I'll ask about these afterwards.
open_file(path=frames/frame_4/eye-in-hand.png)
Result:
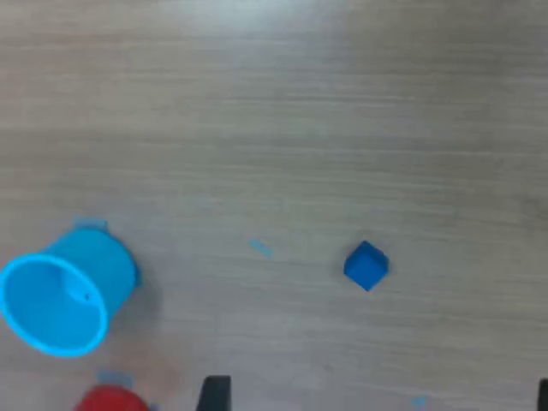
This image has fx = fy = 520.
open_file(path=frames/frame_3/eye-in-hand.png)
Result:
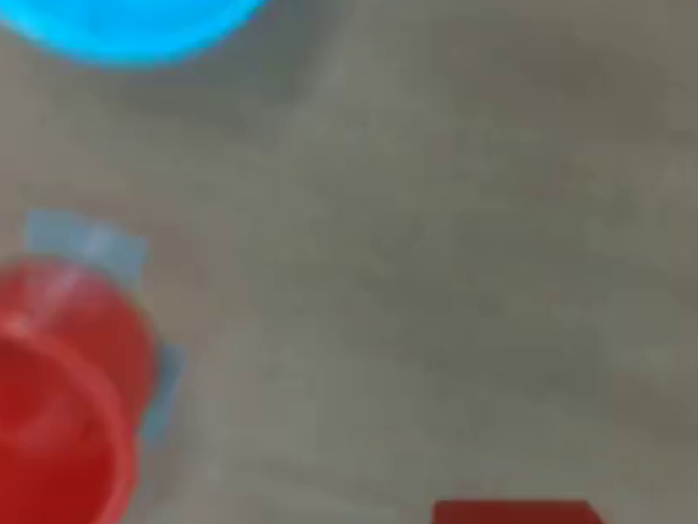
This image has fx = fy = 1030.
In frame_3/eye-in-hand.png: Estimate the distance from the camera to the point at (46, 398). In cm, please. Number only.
38.6
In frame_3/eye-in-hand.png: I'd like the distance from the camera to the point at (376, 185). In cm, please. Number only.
35.9
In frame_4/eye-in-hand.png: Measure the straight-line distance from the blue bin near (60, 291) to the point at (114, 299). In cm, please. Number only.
9.2
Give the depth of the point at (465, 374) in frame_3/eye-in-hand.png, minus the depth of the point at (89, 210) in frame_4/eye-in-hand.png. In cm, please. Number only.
-9.8
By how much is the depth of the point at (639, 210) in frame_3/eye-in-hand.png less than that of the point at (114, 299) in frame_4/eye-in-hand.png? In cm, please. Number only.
8.8
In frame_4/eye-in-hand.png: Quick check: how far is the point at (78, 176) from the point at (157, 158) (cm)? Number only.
8.0
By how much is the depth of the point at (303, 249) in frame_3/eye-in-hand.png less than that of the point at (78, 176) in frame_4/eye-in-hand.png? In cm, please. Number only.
10.1
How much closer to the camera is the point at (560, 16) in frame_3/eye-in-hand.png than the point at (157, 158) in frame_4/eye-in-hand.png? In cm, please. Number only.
11.0
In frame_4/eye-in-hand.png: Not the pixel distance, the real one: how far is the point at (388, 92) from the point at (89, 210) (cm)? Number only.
28.2
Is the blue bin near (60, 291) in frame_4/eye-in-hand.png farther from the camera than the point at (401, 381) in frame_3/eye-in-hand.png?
yes
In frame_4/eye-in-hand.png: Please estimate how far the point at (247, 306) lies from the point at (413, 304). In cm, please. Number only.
15.0
